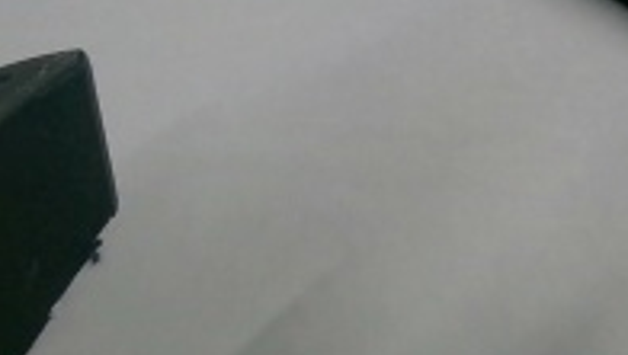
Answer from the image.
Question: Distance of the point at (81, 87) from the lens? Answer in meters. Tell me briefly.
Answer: About 0.086 m.

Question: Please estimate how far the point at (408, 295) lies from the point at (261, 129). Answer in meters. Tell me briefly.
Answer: roughly 0.047 m

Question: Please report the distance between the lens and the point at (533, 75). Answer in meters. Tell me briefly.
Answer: I'd say 0.163 m.

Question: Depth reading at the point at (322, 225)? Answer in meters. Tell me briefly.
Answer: The depth is 0.139 m.

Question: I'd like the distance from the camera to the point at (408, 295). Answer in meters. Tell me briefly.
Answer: I'd estimate 0.131 m.

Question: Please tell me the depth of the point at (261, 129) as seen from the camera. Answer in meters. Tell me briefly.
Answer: Close to 0.151 m.

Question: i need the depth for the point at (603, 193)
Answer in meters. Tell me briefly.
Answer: 0.145 m.

